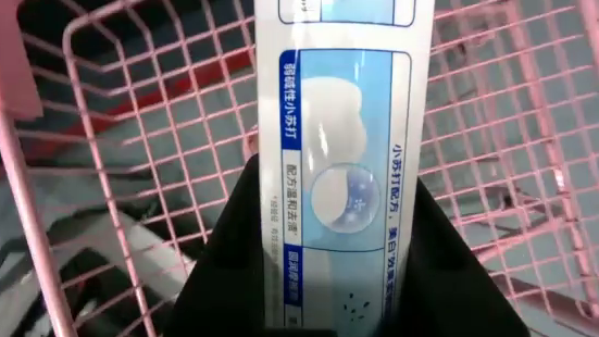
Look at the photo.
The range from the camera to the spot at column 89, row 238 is 699 millimetres.
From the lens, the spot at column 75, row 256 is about 707 millimetres away.
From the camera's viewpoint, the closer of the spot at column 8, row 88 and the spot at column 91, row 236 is the spot at column 8, row 88.
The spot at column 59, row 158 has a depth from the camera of 950 millimetres.
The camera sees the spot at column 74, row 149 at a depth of 928 millimetres.
